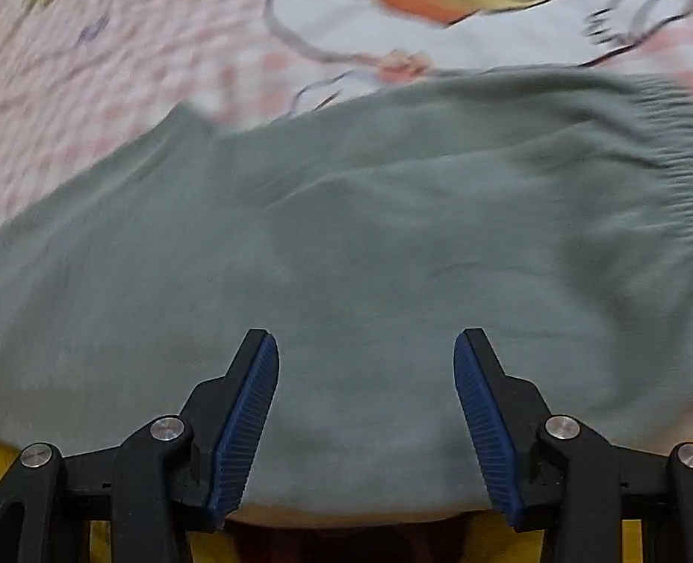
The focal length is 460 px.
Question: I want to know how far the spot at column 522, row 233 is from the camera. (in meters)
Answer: 0.162

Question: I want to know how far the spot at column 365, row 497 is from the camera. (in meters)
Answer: 0.159

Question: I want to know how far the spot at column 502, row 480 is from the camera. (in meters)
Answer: 0.077

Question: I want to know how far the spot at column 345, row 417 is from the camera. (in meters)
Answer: 0.167

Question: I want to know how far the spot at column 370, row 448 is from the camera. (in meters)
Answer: 0.158

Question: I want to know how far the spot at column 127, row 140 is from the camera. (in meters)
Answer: 0.292

